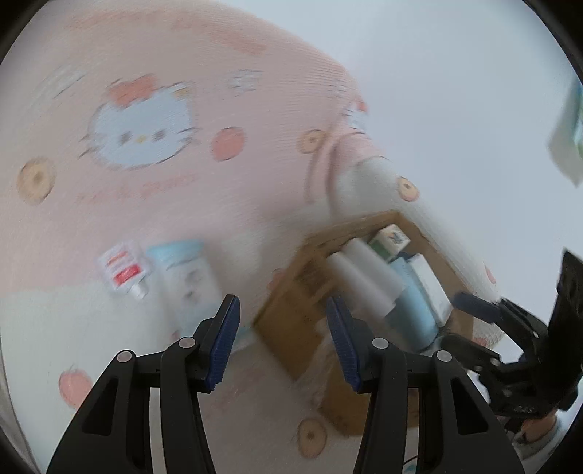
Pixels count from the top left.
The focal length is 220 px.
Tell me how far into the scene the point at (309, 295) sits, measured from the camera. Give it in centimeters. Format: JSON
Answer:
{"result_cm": 20.9}
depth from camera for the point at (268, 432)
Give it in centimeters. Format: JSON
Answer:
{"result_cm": 20.8}
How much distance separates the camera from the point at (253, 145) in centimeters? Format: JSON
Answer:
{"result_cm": 40.5}
